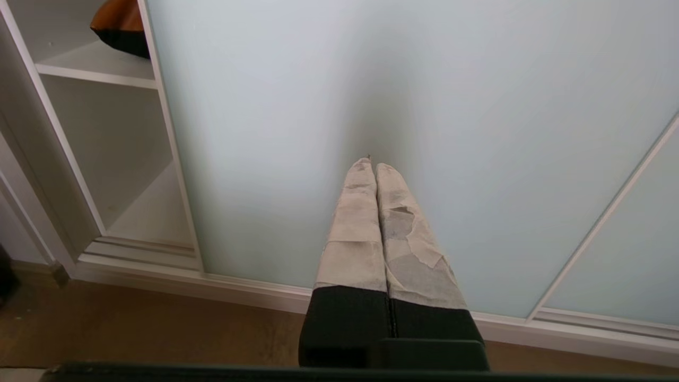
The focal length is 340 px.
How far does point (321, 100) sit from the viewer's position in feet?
1.930

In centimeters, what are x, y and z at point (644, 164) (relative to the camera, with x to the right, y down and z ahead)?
(51.7, -4.9, 58.1)

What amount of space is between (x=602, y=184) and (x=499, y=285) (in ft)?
1.064

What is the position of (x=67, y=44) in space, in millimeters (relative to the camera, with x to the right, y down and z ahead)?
(-603, -326, 744)

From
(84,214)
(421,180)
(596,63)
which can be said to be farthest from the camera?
(84,214)

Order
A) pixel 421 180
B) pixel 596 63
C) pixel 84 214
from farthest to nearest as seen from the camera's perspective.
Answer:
pixel 84 214
pixel 421 180
pixel 596 63

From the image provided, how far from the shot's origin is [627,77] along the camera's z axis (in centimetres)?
51.1

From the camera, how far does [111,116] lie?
0.912m

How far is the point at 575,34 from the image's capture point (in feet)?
1.610

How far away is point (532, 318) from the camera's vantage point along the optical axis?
0.871 m

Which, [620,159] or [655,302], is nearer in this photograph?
[620,159]

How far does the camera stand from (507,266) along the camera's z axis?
773 millimetres

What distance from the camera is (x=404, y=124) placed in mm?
608

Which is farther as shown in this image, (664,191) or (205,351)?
(205,351)

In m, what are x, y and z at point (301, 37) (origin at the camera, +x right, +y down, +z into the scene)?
(-0.064, -0.241, 0.529)

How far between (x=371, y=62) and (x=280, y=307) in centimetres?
66.7

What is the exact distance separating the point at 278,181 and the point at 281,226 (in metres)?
0.126

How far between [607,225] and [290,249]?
2.171ft

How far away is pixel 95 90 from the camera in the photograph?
2.749ft

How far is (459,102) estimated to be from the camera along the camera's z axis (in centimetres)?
57.5

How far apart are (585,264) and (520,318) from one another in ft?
0.778

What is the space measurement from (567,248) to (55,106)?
114.4 cm

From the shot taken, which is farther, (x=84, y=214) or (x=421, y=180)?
(x=84, y=214)
